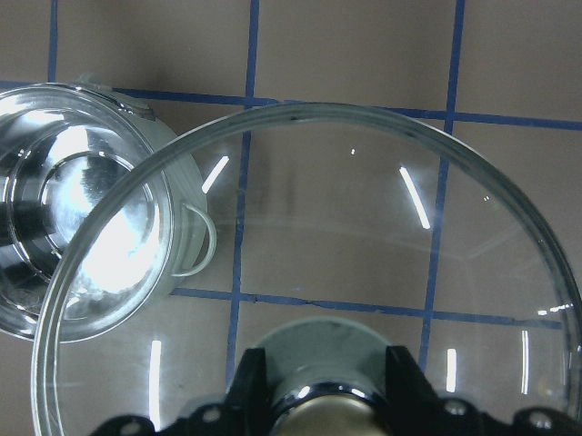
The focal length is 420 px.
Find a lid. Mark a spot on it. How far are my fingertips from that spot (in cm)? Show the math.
Where the fingertips would meet: pixel (323, 370), depth ≈ 16.0 cm
Lid: pixel (352, 213), depth ≈ 50.6 cm
Ahead = object depth - fingertip depth = 50.6 - 16.0 = 34.6 cm
Right of the fingertips ≈ 5.9 cm
Down from the fingertips ≈ -6.4 cm
Total distance = sqrt(ahead^2 + right^2 + down^2) = sqrt(34.6^2 + 5.9^2 + (-6.4)^2) = 35.7 cm
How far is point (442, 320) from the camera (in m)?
0.51
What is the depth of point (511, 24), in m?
0.48
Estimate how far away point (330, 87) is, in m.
0.49
